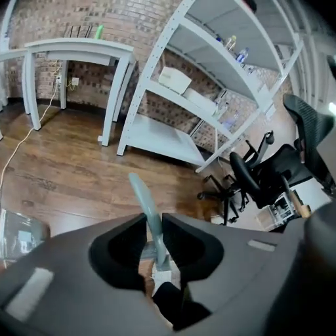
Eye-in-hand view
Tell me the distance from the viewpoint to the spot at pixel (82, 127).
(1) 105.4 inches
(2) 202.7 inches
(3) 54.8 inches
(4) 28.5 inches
4
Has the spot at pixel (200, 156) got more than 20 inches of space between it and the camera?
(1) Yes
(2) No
1
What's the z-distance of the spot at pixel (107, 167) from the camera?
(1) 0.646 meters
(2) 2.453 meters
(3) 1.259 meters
1
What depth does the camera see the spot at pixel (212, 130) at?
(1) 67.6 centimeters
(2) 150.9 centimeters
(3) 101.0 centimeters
2
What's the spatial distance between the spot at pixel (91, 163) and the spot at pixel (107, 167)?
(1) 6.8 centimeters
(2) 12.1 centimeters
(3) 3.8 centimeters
2
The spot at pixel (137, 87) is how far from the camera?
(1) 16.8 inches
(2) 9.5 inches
1
